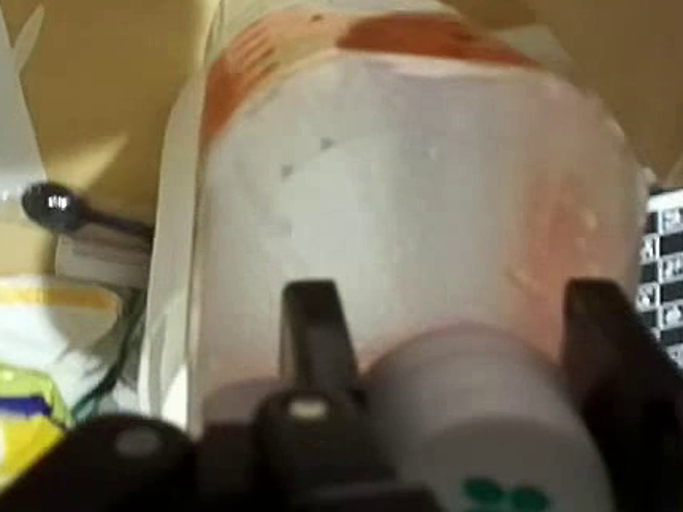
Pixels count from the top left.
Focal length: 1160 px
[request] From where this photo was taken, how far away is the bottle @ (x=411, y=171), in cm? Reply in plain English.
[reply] Relative to the camera, the bottle @ (x=411, y=171) sits at a depth of 17.9 cm.
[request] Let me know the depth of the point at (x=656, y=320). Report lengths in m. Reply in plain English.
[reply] The camera is separated from the point at (x=656, y=320) by 0.821 m.
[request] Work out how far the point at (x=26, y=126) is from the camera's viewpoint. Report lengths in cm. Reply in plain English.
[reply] Seen from the camera, the point at (x=26, y=126) lies at a depth of 74.3 cm.
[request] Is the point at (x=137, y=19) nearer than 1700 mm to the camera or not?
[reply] yes
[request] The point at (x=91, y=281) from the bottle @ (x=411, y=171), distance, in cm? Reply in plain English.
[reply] A straight line from the point at (x=91, y=281) to the bottle @ (x=411, y=171) would be 65.7 cm long.
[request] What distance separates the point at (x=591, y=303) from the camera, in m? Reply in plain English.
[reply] The point at (x=591, y=303) lies at roughly 0.161 m from the camera.
